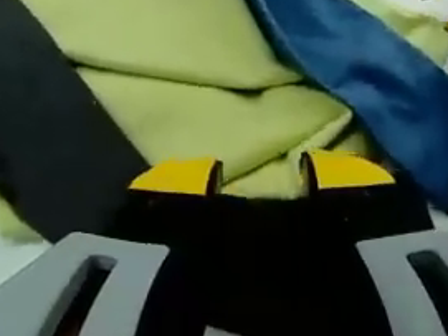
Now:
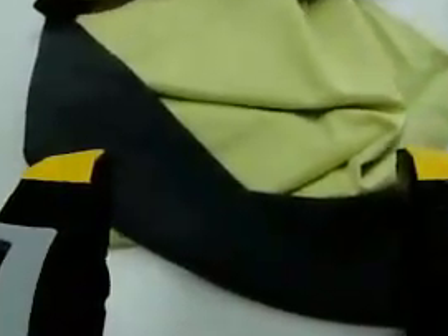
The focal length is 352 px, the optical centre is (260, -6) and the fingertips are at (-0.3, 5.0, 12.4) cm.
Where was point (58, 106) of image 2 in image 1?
out of view
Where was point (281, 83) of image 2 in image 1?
[214, 55]
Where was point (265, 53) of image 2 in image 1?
[198, 20]
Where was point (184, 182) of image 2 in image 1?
[93, 170]
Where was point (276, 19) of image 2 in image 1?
out of view
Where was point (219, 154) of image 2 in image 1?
[135, 137]
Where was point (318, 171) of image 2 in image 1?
[252, 162]
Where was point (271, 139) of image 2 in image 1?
[199, 121]
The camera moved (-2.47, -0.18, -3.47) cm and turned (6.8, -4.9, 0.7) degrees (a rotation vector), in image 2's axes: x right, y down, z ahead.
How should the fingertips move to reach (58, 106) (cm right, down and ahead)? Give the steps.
Match in image 1: out of view, so can't triangulate
Depth by eye: about 19.5 cm
Right of the camera: about -13.3 cm
Down from the camera: about 7.4 cm
From the fingertips = (right, down, depth) - fingertips = (-13.3, 7.4, 19.5) - (-0.3, 5.0, 12.4) = (-13.0, 2.4, 7.1) cm
Between the fingers? no
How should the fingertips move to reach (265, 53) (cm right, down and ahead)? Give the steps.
Match in image 1: (198, 20)
Lens distortion: small
Corrected for the turn = (198, 20) rotated by (-6.8, 4.9, -0.7) degrees = (229, 63)
Disparity in x = 229 - 265 = -36 px
Pixels from centre = 229 - 260 = -31 px
Depth = (focal length * move right - pixels from centre * move ahead) / disparity = (352 * (-2.47) - (-31) * (-3.47)) / (-36) = (-869.44 - 107.57) / (-36) = -977.01 / (-36) = 27.1 cm
Right of the camera = (x - centre x) * depth / focal length = (265 - 260) * 27.1 / 352 = 0.4 cm
Down from the camera = (y - centre y) * depth / focal length = (53 - (-6)) * 27.1 / 352 = 4.5 cm
From the fingertips = (right, down, depth) - fingertips = (0.4, 4.5, 27.1) - (-0.3, 5.0, 12.4) = (0.7, -0.5, 14.7) cm
Between the fingers? no
